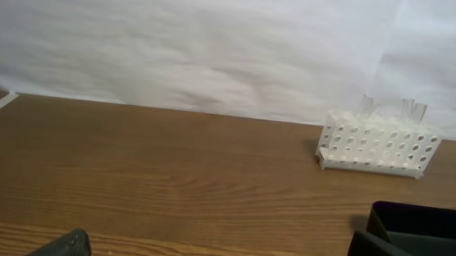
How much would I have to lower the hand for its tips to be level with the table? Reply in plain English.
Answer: The tips are 17.5cm up.
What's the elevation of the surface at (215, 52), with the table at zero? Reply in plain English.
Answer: Its height is 14.2cm.
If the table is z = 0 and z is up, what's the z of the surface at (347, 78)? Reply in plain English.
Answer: It's 11.6cm up.
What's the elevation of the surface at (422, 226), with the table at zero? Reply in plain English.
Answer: Its height is 2.5cm.
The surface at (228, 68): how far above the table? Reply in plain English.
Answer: Its height is 11.0cm.
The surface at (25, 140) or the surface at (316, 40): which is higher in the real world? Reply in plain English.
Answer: It's the surface at (316, 40).
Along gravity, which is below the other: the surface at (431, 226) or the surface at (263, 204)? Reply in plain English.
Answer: It's the surface at (263, 204).
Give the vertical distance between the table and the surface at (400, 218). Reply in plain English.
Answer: It's 3.2cm up.
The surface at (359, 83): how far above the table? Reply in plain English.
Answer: It's 11.0cm up.
